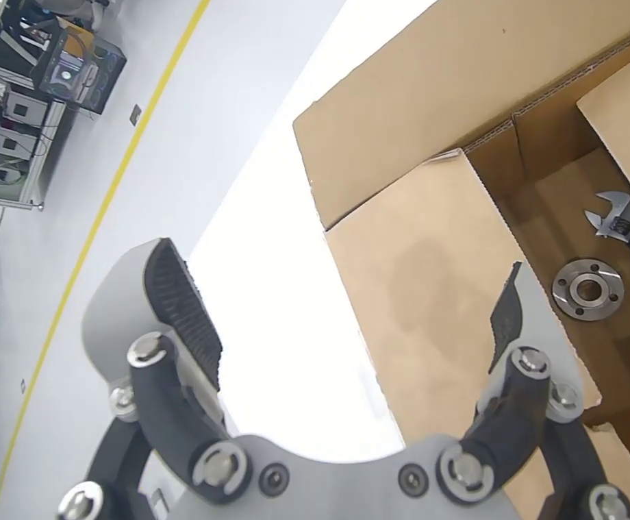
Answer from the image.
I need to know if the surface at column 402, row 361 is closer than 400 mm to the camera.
yes
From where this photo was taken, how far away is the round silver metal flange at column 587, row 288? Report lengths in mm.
Its depth is about 265 mm.
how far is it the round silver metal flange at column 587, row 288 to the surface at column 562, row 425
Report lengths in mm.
Roughly 263 mm.
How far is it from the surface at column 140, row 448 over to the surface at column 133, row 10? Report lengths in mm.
About 3240 mm.
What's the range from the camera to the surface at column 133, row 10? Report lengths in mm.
2374 mm from the camera.
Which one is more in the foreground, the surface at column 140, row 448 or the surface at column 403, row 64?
The surface at column 140, row 448 is the nearer one.
